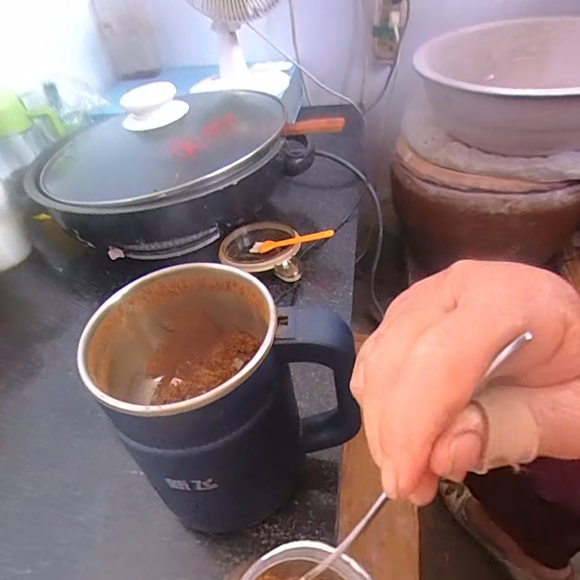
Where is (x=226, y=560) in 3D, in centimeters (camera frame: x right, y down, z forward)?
(-4.1, 17.7, 26.6)

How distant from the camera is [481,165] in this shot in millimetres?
570

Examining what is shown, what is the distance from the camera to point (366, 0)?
1.930 feet

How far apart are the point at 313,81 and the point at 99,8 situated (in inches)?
17.39

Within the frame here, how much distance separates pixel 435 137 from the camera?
61.6 cm

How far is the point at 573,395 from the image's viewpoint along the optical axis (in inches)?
5.11

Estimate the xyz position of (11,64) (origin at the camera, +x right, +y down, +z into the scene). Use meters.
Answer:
(-0.604, -0.488, 0.879)

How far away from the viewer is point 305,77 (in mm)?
724

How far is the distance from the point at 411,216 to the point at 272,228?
288 millimetres

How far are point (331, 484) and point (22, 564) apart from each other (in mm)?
219

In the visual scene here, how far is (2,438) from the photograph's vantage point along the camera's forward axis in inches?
13.94

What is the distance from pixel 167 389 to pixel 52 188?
16.98 inches

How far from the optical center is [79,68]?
802mm

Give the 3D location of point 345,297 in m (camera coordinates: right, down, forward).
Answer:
(0.059, 0.008, 0.432)

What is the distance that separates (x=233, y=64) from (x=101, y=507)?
67.4 centimetres

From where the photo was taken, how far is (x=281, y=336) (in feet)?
0.663

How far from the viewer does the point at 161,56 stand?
0.832 m

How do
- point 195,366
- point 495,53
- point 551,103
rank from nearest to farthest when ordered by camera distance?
point 195,366 → point 551,103 → point 495,53

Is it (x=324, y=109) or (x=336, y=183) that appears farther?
(x=324, y=109)

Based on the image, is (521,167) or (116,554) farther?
(521,167)

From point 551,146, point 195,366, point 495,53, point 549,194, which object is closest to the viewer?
point 195,366

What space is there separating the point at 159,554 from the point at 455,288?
26.4 centimetres

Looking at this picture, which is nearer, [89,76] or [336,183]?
[336,183]
